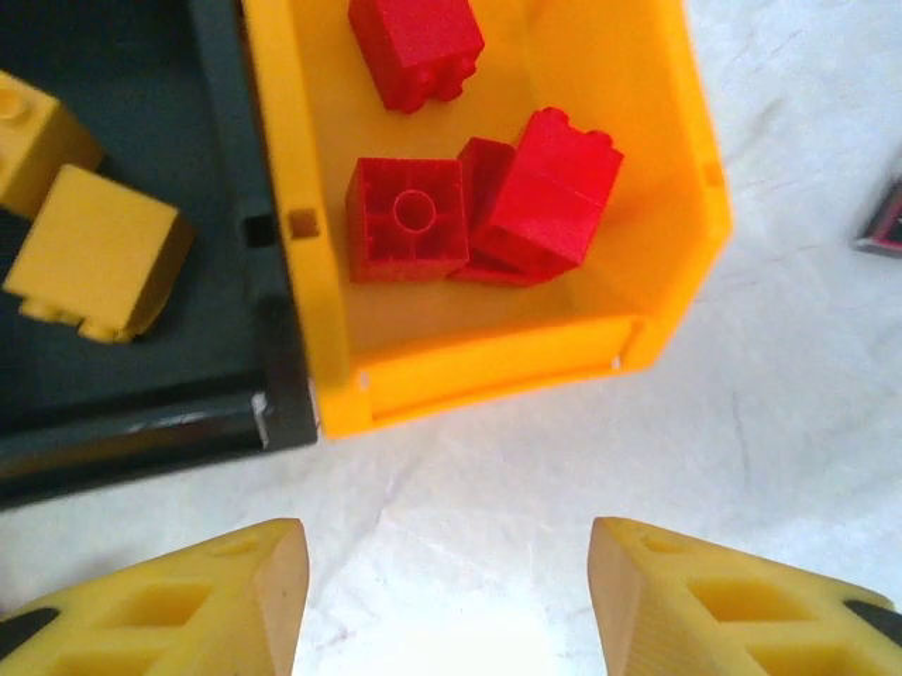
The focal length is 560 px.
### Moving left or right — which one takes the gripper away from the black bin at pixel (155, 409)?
right

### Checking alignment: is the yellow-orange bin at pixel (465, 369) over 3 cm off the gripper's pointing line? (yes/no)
No

